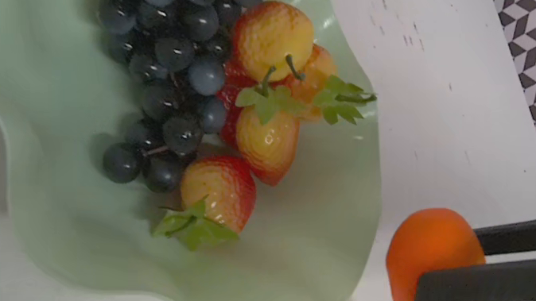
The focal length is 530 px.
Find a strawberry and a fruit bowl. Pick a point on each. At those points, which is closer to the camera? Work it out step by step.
Strawberry: at (274, 31), depth ≈ 25.0 cm
Fruit bowl: at (4, 1), depth ≈ 20.3 cm
Depths: 20.3 < 25.0
Closer to the camera: fruit bowl
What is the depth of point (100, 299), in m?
0.228
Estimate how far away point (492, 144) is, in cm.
58.3
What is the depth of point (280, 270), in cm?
24.7
